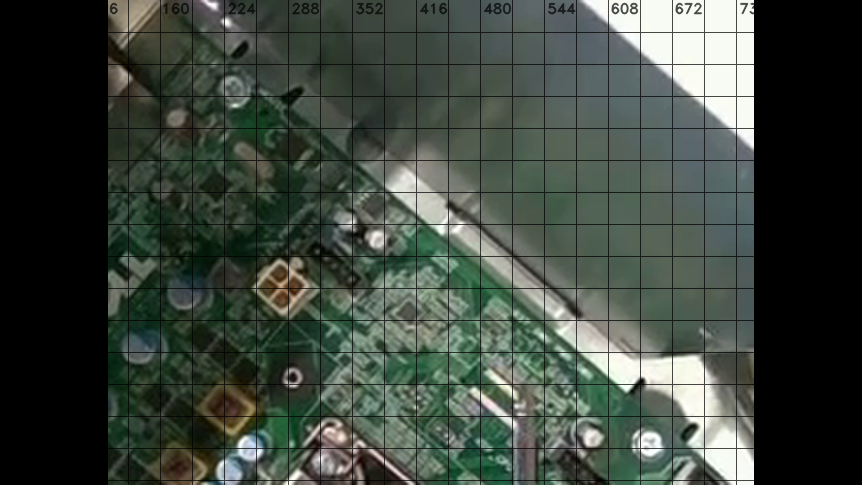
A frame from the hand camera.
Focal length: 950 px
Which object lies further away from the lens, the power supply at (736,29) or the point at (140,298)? The point at (140,298).
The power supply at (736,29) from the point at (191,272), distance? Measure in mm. About 167 millimetres.
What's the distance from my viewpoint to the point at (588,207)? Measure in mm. About 153 millimetres.
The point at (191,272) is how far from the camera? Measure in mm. About 232 millimetres.
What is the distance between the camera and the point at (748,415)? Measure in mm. About 236 millimetres.
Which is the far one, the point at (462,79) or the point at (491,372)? The point at (491,372).
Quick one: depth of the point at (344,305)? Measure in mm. About 230 millimetres.
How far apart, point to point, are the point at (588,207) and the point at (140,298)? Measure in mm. About 125 millimetres.
